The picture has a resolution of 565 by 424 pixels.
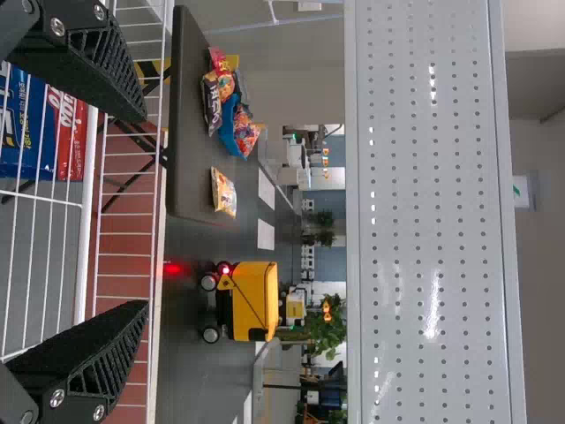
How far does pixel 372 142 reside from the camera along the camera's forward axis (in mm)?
412

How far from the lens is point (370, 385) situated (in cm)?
37.8

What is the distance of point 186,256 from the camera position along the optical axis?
3218mm

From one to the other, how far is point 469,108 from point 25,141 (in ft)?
1.73

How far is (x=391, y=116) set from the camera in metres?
0.41

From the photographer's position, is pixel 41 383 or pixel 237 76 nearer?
pixel 41 383

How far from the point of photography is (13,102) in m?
0.40

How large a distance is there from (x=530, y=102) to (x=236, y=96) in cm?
165.3

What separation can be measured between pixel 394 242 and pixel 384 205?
44mm

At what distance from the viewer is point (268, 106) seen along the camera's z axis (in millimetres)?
2164

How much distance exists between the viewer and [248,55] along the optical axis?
1.78 meters

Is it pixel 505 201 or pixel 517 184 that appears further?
pixel 517 184

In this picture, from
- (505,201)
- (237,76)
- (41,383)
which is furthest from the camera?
(237,76)

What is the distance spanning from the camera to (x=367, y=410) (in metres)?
0.38

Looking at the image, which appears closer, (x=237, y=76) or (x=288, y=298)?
(x=237, y=76)

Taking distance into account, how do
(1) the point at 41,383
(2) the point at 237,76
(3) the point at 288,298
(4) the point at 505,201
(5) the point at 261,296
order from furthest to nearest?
(3) the point at 288,298, (5) the point at 261,296, (2) the point at 237,76, (4) the point at 505,201, (1) the point at 41,383

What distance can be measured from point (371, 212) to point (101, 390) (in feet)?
1.10

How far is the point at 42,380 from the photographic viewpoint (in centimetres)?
9.4

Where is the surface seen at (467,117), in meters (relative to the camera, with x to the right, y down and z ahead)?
(0.209, -0.106, 0.398)

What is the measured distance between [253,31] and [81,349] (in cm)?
189.1

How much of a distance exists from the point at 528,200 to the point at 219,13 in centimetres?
212.3

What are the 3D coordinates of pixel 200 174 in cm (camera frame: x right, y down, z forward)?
(-33.7, -14.0, 137.3)

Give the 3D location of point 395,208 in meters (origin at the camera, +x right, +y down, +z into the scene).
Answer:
(0.125, -0.002, 0.398)
